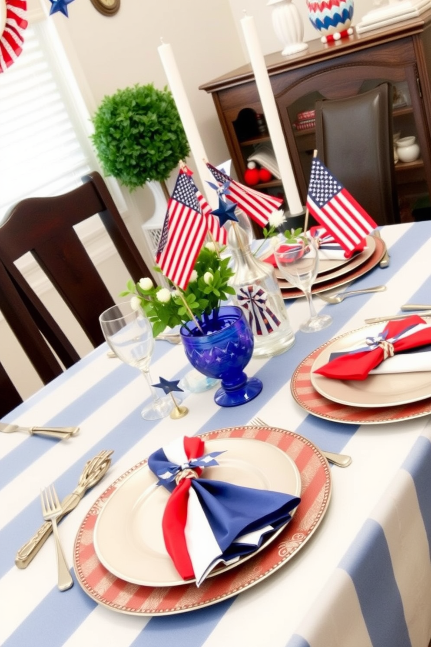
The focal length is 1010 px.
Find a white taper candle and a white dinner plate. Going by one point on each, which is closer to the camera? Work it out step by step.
White taper candle: at (272, 115), depth ≈ 163.3 cm
White dinner plate: at (148, 504), depth ≈ 129.0 cm
Compare the depths: 129.0 < 163.3
Closer: white dinner plate
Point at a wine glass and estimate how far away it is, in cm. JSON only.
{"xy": [134, 348], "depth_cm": 151.6}
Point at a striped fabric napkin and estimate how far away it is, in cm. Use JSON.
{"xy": [211, 511], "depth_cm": 118.1}
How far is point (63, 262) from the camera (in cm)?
222.1
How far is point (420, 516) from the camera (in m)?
1.223
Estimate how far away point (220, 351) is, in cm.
145.0
